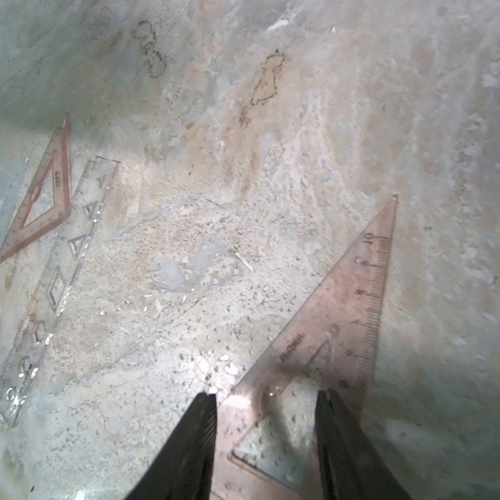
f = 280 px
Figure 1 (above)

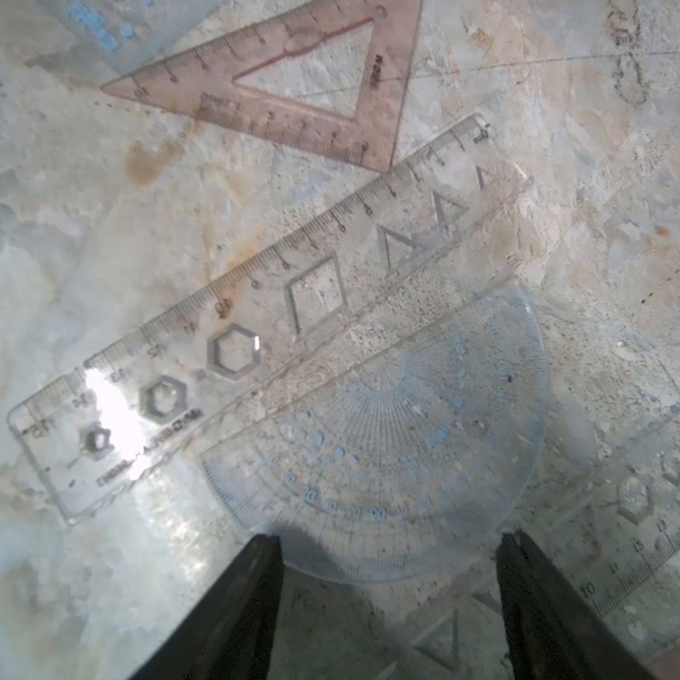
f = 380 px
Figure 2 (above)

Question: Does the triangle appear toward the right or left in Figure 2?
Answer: Left.

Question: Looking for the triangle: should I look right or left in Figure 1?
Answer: Right.

